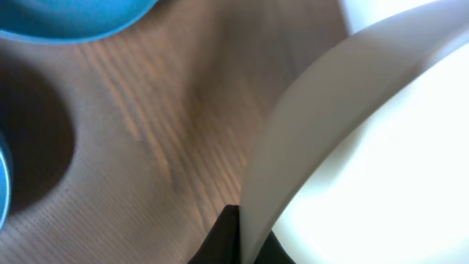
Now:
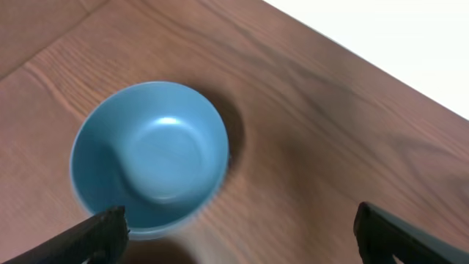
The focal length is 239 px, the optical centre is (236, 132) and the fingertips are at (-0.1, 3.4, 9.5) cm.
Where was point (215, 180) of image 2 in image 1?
[131, 17]
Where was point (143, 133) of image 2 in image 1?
out of view
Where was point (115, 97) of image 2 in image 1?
out of view
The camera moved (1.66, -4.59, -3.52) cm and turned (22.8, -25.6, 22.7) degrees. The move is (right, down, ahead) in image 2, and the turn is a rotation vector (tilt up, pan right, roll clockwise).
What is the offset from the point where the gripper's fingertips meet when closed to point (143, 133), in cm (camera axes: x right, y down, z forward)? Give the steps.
In image 1: out of view, so can't triangulate
Estimated depth ≈ 31.9 cm
Right of the camera = (x - centre x) × depth / focal length = (143 - 236) × 31.9 / 239 = -12.4 cm
Down from the camera = (y - centre y) × depth / focal length = (133 - 132) × 31.9 / 239 = 0.1 cm
From the fingertips = (right, down, depth) - fingertips = (-12.4, 0.1, 31.9) - (-0.1, 3.4, 9.5) = (-12.3, -3.3, 22.4) cm
If I closed now, would that point be between the fingertips? no
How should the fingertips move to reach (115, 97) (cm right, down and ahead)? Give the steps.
In image 1: out of view, so can't triangulate
Estimated depth ≈ 27.6 cm
Right of the camera = (x - centre x) × depth / focal length = (115 - 236) × 27.6 / 239 = -14.0 cm
Down from the camera = (y - centre y) × depth / focal length = (97 - 132) × 27.6 / 239 = -4.0 cm
From the fingertips = (right, down, depth) - fingertips = (-14.0, -4.0, 27.6) - (-0.1, 3.4, 9.5) = (-13.9, -7.4, 18.1) cm
If I closed now, would that point be between the fingertips? no
